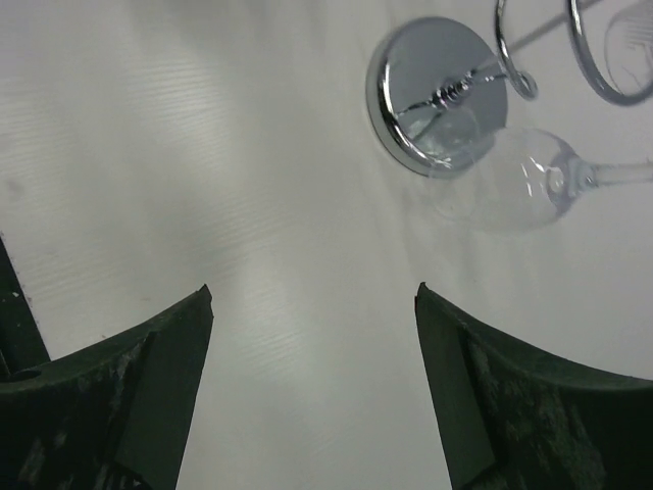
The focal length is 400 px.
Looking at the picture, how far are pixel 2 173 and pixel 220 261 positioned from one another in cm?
15.2

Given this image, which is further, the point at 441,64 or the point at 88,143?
the point at 441,64

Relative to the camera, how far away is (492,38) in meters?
0.41

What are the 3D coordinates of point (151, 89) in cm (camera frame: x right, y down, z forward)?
(-13.1, -11.6, 29.2)

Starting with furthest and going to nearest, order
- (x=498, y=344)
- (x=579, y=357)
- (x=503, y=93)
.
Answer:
(x=579, y=357) → (x=503, y=93) → (x=498, y=344)

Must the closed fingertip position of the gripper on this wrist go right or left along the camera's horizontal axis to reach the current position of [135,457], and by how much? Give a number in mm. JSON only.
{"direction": "left", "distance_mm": 38}

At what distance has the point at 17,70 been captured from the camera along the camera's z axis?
0.26 metres

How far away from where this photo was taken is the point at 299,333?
333 mm

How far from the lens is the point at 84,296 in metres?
0.28

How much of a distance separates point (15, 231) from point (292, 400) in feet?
0.77

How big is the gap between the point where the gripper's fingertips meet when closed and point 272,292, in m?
0.18

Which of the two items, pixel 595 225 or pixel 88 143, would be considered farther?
pixel 595 225

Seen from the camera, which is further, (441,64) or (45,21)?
(441,64)

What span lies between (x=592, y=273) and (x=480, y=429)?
0.47 meters

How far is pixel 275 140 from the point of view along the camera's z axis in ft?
1.07

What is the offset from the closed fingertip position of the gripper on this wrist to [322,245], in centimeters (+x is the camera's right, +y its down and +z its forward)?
(0.1, -2.1, 19.2)

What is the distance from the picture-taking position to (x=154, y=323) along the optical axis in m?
0.11

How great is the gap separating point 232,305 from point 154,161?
12.2 cm

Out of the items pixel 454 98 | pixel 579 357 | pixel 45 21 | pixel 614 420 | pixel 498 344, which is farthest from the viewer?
pixel 579 357

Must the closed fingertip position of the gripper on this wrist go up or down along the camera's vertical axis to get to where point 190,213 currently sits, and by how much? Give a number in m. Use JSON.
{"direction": "up", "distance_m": 0.045}

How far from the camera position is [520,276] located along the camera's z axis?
1.384ft

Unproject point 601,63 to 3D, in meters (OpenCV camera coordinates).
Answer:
(0.321, -0.216, 0.467)

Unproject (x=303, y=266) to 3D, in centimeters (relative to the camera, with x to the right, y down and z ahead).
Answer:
(-2.2, 1.6, 33.5)

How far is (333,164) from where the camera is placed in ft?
1.13

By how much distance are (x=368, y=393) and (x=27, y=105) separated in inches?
13.39

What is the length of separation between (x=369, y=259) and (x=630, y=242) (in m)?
0.36

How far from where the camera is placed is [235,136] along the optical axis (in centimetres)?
31.4
